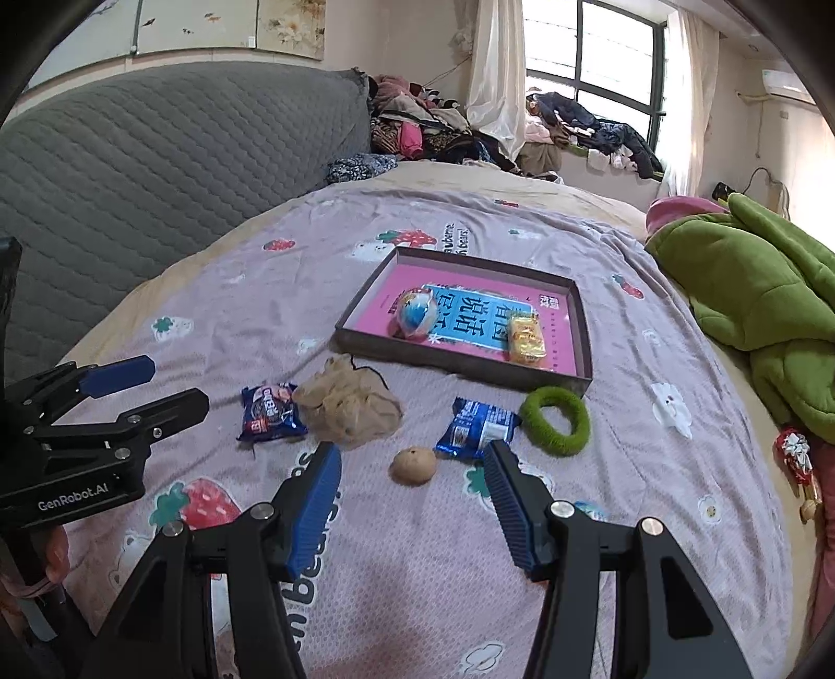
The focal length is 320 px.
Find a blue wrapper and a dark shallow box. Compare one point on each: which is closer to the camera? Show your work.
Blue wrapper: pixel (476, 425), depth ≈ 26.8 cm
Dark shallow box: pixel (378, 293), depth ≈ 45.8 cm
Compare the depths: 26.8 < 45.8
Closer to the camera: blue wrapper
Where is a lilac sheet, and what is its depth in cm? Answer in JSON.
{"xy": [413, 588], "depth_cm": 17.7}
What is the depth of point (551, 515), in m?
0.073
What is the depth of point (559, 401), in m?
0.311
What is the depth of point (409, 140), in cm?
145.4
